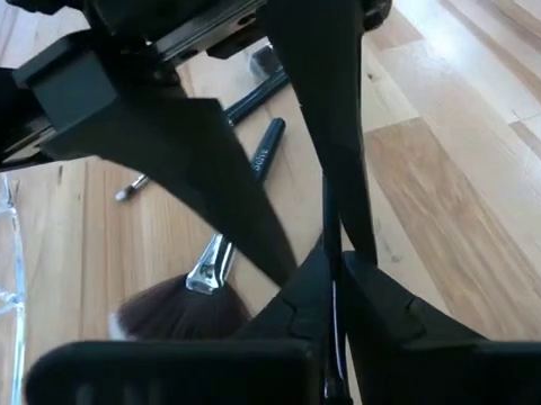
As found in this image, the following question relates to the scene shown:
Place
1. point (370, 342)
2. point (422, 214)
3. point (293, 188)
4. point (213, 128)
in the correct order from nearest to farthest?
point (370, 342) < point (213, 128) < point (422, 214) < point (293, 188)

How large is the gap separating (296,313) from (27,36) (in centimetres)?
40.6

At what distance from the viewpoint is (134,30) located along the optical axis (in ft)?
0.308

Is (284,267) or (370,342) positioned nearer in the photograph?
(370,342)

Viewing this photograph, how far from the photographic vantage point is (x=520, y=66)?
235mm

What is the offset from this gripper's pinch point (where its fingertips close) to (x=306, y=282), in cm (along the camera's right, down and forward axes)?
(-1.2, -0.2, -2.6)

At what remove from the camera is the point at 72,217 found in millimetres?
221

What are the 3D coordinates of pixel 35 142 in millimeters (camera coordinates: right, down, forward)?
(-62, -16, 102)

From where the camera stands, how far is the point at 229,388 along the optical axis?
0.037 meters

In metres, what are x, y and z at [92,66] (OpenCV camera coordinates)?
(-0.044, -0.034, 0.096)

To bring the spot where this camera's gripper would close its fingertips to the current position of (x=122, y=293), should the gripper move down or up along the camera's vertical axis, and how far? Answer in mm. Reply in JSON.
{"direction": "down", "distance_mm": 25}

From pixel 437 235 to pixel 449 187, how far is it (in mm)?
32

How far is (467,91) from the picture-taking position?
0.752ft

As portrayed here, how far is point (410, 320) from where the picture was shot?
0.207 ft

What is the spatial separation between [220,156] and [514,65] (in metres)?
0.239

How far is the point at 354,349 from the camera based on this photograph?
85 mm

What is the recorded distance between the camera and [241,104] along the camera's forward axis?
0.247 metres

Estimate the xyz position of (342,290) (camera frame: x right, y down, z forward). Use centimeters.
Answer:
(1.9, 2.3, 9.5)

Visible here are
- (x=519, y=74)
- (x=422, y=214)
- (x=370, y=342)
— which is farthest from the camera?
(x=519, y=74)

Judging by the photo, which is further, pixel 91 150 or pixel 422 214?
pixel 422 214

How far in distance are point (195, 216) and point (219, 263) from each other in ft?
0.124

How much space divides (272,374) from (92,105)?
89 mm

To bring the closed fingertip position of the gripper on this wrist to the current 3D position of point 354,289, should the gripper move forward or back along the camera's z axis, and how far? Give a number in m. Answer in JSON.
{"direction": "back", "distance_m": 0.024}

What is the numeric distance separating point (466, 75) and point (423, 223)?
0.412 feet

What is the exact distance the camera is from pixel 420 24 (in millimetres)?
278

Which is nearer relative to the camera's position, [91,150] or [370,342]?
[370,342]

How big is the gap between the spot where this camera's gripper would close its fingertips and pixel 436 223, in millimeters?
98
